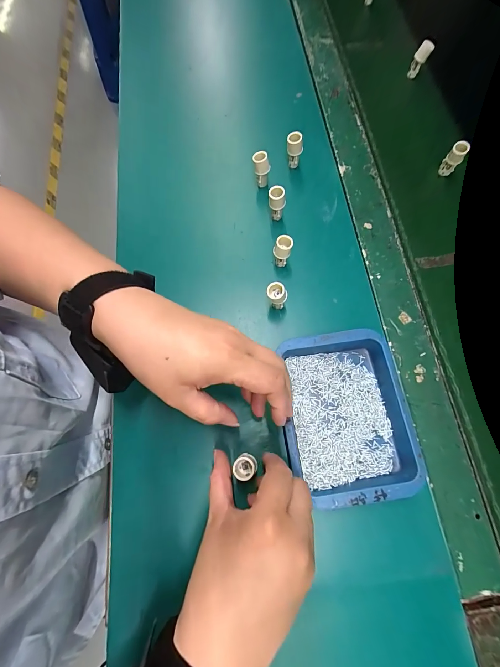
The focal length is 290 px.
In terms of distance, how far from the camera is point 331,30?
46.6cm

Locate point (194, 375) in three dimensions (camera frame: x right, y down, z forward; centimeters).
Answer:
(-3.8, 2.8, 19.5)

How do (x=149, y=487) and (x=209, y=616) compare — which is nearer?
(x=209, y=616)

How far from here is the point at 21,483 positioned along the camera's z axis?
17.3 centimetres

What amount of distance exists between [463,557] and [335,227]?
36.7 cm

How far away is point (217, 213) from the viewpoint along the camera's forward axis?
4.435 feet

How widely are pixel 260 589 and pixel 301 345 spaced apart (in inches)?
7.70

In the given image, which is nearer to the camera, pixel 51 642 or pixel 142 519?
pixel 51 642

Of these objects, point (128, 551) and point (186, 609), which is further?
point (128, 551)

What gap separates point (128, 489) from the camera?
28.9 cm

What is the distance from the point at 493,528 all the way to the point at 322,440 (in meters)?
0.182

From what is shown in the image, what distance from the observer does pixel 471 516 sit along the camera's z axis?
270 millimetres

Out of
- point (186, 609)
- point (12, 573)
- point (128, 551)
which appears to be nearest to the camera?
point (12, 573)

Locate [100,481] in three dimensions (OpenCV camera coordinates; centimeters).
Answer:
(-14.0, 13.9, 26.7)

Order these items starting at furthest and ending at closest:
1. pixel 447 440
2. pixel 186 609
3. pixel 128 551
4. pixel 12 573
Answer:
pixel 447 440 > pixel 128 551 > pixel 186 609 > pixel 12 573

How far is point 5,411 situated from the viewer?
0.569 ft

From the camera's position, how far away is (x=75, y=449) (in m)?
0.244

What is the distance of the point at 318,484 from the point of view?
266 mm

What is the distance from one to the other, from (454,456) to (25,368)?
1.277 feet

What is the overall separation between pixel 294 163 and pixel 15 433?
0.417 metres

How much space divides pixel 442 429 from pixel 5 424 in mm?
369

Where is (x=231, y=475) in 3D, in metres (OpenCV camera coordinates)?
(-0.016, 0.122, 0.245)

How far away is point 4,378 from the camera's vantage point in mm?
179
